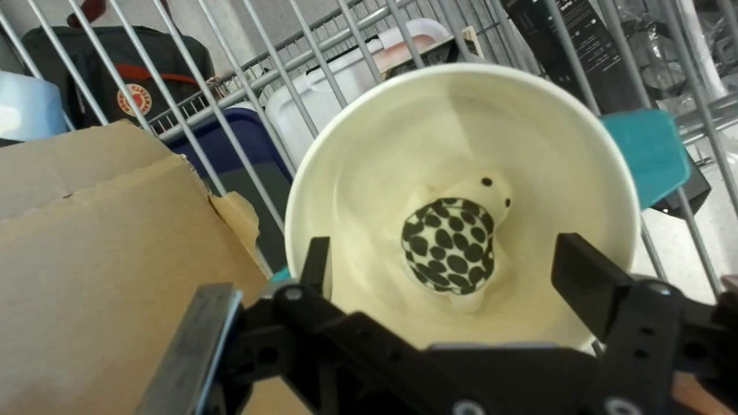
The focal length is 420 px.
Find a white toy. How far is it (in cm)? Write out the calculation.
Position in the image: (450, 248)
Edges: (428, 288), (493, 176)
Apparent size = √((493 − 428)² + (288 − 176)²) = 129 px
Actual size ≈ 6.4 cm
Distance = focal length × actual size / apparent size = 420 × 6.4 / 129 = 20.8 cm
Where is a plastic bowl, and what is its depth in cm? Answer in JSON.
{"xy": [374, 144], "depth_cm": 18.1}
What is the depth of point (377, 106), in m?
0.161
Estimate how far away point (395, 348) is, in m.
0.087
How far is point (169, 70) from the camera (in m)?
0.856
